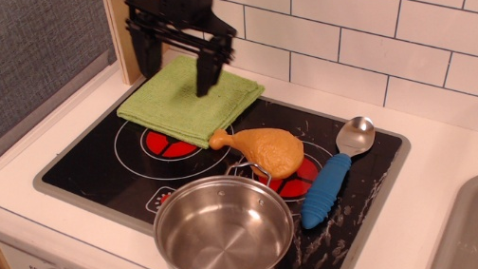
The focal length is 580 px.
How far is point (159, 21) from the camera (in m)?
0.505
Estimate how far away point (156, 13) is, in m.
0.475
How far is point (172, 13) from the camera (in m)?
0.468
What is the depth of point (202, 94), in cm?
50.6
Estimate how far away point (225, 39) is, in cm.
47.3
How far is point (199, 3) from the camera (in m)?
0.473
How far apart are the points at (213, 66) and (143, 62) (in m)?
0.071
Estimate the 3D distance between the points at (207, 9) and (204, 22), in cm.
2.2
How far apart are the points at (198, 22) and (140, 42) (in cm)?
5.8
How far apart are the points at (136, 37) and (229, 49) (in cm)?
8.3
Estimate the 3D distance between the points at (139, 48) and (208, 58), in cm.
6.7
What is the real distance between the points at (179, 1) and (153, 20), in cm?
5.4
